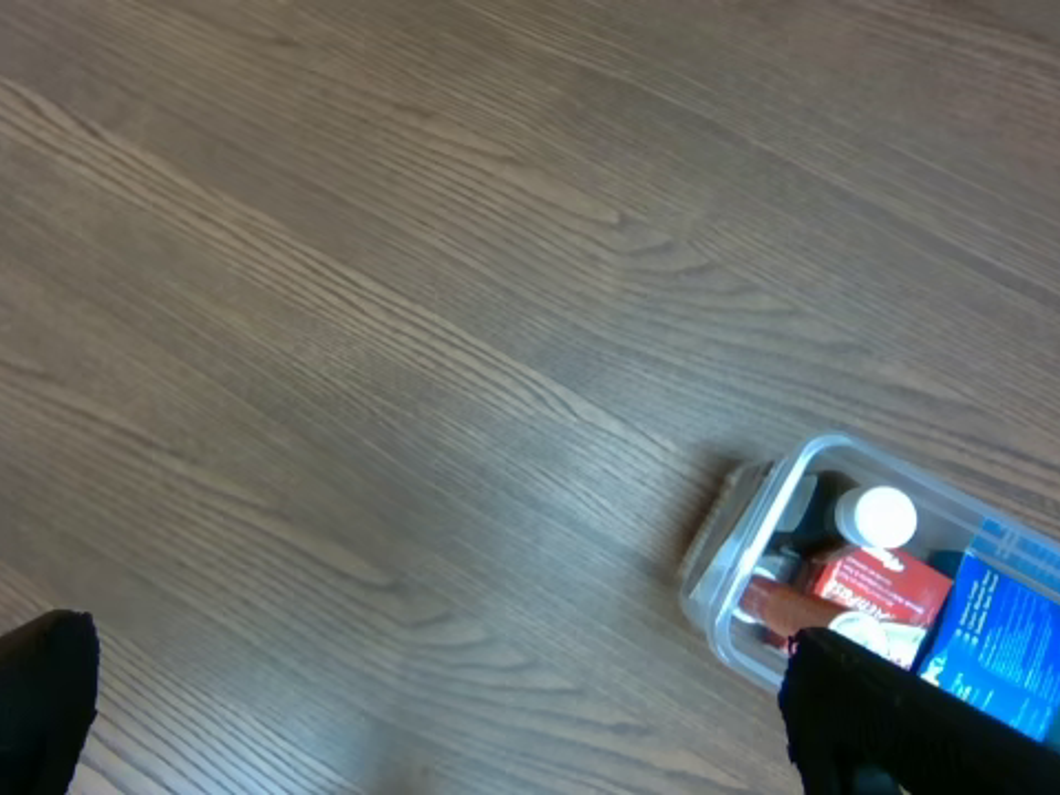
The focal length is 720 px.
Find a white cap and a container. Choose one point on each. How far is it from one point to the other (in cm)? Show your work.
White cap: pixel (873, 511), depth ≈ 34.0 cm
Container: pixel (961, 526), depth ≈ 37.6 cm
Offset in the image plane ≈ 7.1 cm
Depth offset = 37.6 - 34.0 = 3.6 cm
Straight-line distance = √(offset in the image plane² + depth offset²) = √(7.1² + 3.6²) = 8.0 cm
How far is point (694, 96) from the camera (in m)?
0.489
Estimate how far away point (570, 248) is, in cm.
47.9
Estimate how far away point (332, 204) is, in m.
0.486
